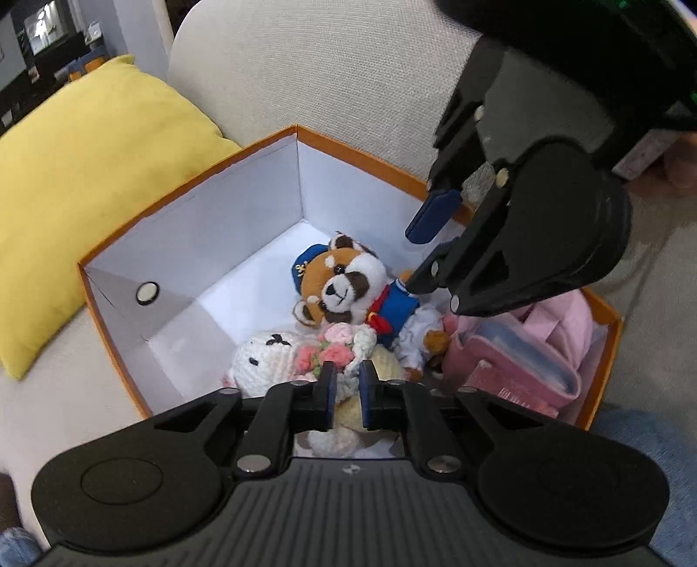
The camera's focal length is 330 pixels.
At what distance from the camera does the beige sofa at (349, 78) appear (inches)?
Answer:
Estimated at 8.7 inches.
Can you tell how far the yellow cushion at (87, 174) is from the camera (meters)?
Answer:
0.258 meters.
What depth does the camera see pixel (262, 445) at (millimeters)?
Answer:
Roughly 68 millimeters.
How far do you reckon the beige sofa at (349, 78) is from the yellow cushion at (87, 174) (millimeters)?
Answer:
approx 305 millimeters
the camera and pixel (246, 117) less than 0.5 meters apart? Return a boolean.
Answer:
true
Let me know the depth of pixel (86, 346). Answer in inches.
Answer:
10.0 inches or so.
